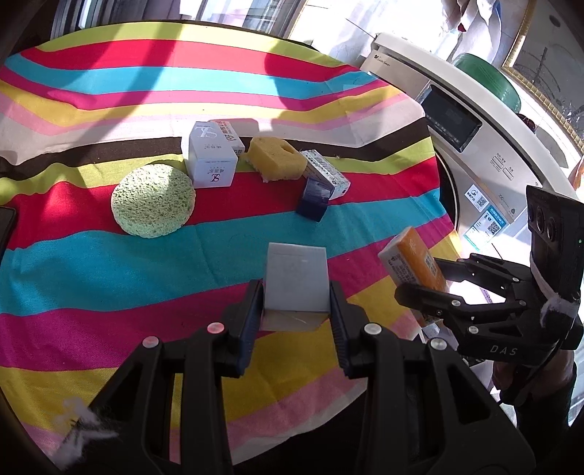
Input: How wide is the yellow sponge at x=270, y=155 where the fingers would close on it? A rough figure will do. Spell it out.
Output: Seven centimetres.
Input: For this photo, is the small carton at x=211, y=162 or the striped cloth closer to the camera?
Output: The small carton.
Input: Can you tell how far the yellow sponge at x=270, y=155 is from the camera? A rough figure will do. Spell it out.
Output: Twenty-three centimetres.
